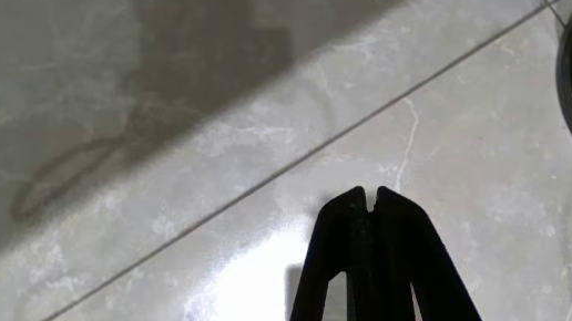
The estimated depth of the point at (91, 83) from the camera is 28.0 inches.
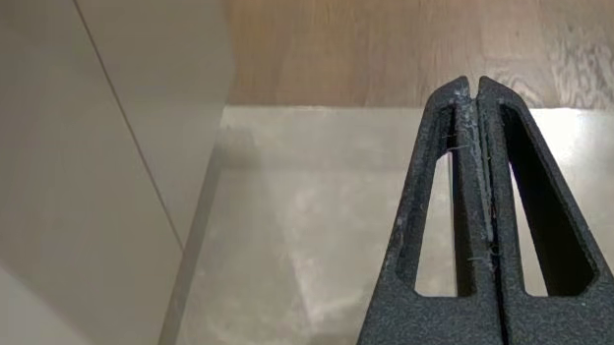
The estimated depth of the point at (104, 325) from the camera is 26.3 inches.
